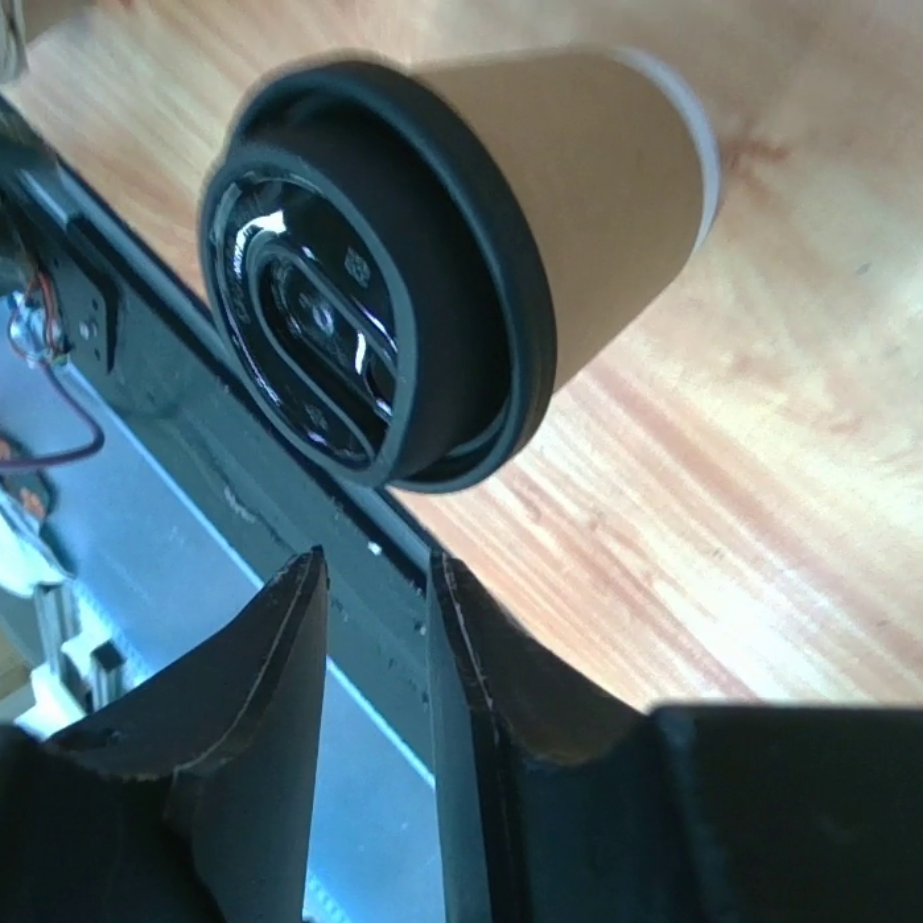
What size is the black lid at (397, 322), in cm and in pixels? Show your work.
Real size ≈ 8.3 cm
Endpoints: (274, 80), (478, 481)
Size in the image = √((478 - 274)² + (481 - 80)²) = 450 px
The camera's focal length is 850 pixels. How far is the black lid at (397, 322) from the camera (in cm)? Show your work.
Distance = focal length × real size / size in the image = 850 × 8.3 / 450 = 15.7 cm
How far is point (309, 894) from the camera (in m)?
0.759
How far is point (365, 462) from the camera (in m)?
0.168
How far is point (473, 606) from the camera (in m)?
0.114
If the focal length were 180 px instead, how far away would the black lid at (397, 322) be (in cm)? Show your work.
Distance = focal length × real size / size in the image = 180 × 8.3 / 450 = 3.3 cm
